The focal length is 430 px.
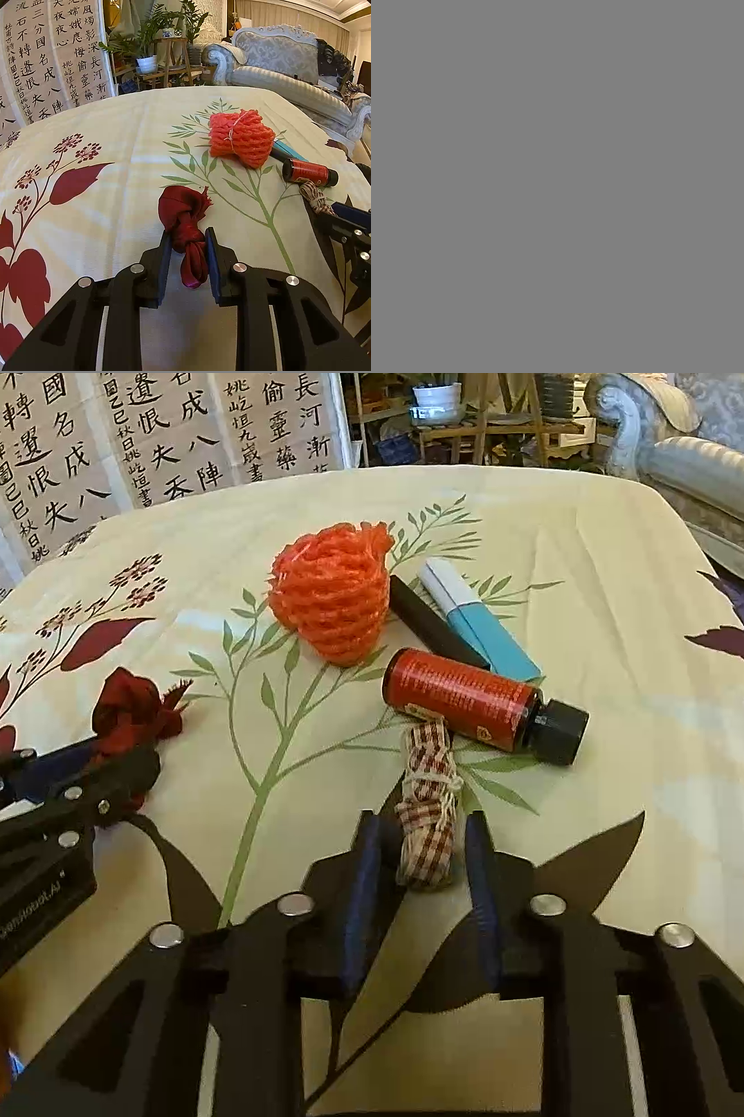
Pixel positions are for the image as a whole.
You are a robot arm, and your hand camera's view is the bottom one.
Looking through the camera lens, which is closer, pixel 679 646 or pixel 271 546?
pixel 679 646

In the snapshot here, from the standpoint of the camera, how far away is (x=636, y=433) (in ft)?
3.39

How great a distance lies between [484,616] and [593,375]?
1794 mm

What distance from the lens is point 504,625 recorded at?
0.607ft

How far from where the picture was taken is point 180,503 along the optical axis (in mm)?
439

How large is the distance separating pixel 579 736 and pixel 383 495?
292 millimetres

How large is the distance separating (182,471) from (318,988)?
3.743ft

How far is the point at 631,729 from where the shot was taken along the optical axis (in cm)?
13.8

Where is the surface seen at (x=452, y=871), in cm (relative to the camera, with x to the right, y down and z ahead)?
(2.3, 3.8, 12.3)

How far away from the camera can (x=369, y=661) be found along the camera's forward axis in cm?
18.6

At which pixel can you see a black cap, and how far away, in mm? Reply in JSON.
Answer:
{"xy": [561, 733], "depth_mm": 124}

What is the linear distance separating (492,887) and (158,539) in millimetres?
442

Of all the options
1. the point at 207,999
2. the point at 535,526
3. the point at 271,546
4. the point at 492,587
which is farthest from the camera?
the point at 271,546

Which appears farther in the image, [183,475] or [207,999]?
[183,475]

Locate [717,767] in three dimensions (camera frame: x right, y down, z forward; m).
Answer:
(0.126, 0.010, 0.119)

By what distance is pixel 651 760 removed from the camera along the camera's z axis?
0.422 feet

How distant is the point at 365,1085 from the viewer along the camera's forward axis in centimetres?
8.8

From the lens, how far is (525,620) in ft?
0.60
